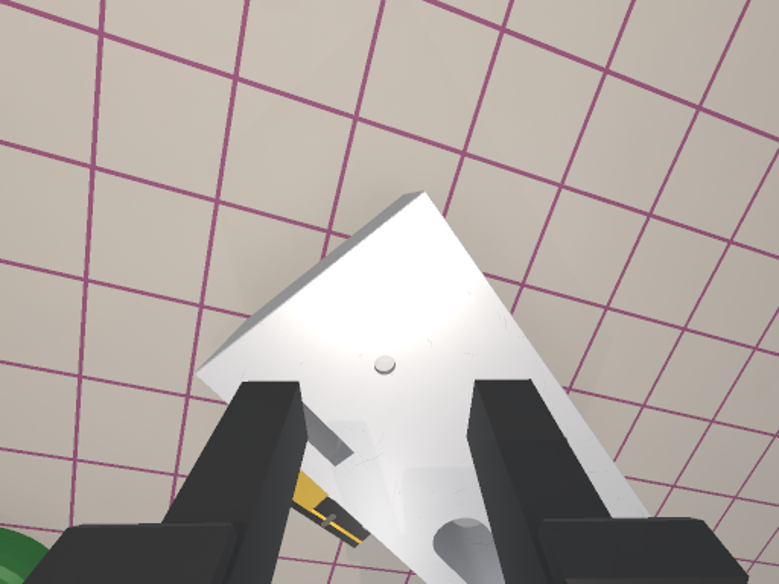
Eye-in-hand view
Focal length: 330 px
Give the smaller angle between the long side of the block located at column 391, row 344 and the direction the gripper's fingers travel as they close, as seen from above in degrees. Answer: about 53 deg
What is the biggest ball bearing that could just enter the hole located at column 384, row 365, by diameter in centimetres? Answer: about 0.9 cm
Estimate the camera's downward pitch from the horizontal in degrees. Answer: about 74 deg
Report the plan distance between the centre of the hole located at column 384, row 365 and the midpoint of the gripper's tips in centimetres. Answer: about 1.1 cm
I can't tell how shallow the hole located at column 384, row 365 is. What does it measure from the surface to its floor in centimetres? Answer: about 0.3 cm
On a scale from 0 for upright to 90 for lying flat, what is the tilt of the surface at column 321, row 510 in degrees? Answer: about 90 deg
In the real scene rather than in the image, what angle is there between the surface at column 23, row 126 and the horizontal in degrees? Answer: about 0 deg
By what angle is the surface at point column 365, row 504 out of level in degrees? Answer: about 0 deg
